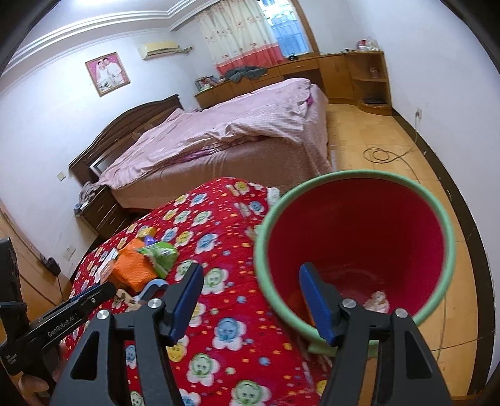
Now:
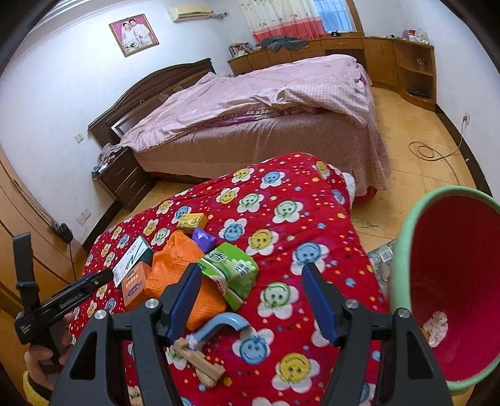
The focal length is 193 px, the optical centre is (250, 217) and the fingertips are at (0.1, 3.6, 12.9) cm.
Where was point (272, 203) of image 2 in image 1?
[194, 214]
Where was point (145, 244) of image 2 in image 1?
[117, 252]
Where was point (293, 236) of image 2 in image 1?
[201, 232]
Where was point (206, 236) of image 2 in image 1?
[152, 240]
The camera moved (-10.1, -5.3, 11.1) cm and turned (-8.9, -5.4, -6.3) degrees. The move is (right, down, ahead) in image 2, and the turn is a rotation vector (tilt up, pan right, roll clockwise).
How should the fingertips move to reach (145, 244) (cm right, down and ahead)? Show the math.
In image 1: (117, 252)
Lens distortion: too large to triangulate
Depth ~ 26.8 cm
Right of the camera ~ -16.5 cm
Down from the camera ~ 4.3 cm
From the fingertips = (right, down, depth) - fingertips = (-16.5, 4.3, 26.8) - (0.1, 3.6, 12.9) = (-16.6, 0.7, 13.9) cm
Between the fingers? no
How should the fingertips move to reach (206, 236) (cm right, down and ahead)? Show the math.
In image 1: (152, 240)
Lens distortion: significant, but it mostly cancels in the depth
With the camera's turn undone = (152, 240) rotated by (8.9, 5.4, 6.3) degrees = (174, 200)
Parallax in y = 200 - 236 = -36 px
Pixels from centre = 200 - 217 = -17 px
Depth = (focal length * move down - pixels from centre * move ahead) / parallax = (193 * (-5.3) - (-17) * 11.1) / (-36) = (-1022.9 - (-188.7)) / (-36) = -834.2 / (-36) = 23.2 cm
Right of the camera ~ -5.4 cm
Down from the camera ~ 2.4 cm
From the fingertips = (right, down, depth) - fingertips = (-5.4, 2.4, 23.2) - (0.1, 3.6, 12.9) = (-5.5, -1.2, 10.3) cm
Between the fingers? no
